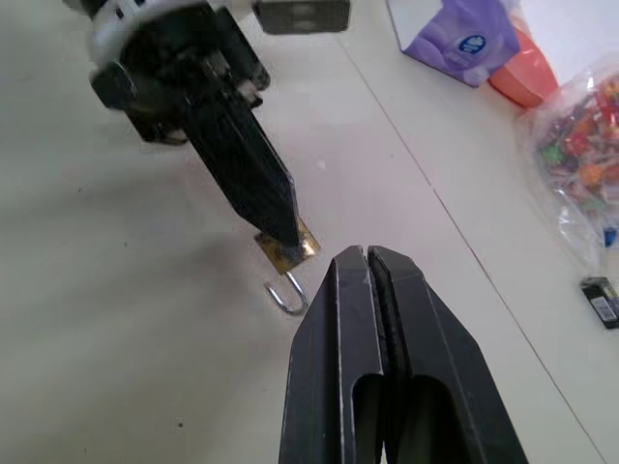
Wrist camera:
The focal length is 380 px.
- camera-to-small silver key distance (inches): Small silver key not visible.
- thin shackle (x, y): (286, 294)
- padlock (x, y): (308, 242)
